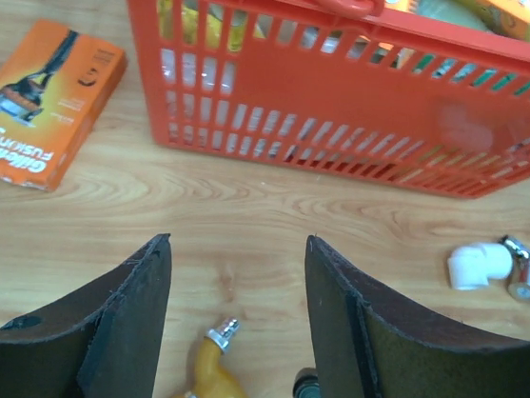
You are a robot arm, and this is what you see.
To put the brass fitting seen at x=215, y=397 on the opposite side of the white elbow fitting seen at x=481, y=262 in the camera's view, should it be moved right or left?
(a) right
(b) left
(a) right
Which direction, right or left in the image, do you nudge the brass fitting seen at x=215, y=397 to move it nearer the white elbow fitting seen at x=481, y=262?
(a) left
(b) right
(b) right
